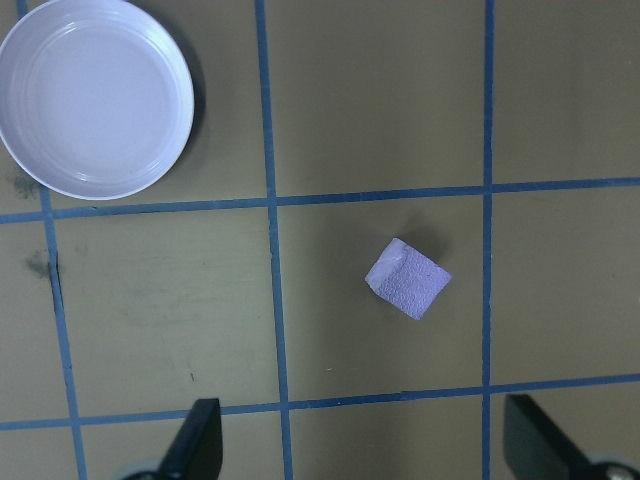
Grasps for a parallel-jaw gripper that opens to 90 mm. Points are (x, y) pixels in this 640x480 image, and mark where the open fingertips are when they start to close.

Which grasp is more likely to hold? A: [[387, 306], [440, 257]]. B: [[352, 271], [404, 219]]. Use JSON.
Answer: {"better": "A", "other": "slips"}

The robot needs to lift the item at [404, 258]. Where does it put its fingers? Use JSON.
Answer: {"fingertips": [[385, 309], [420, 238]]}

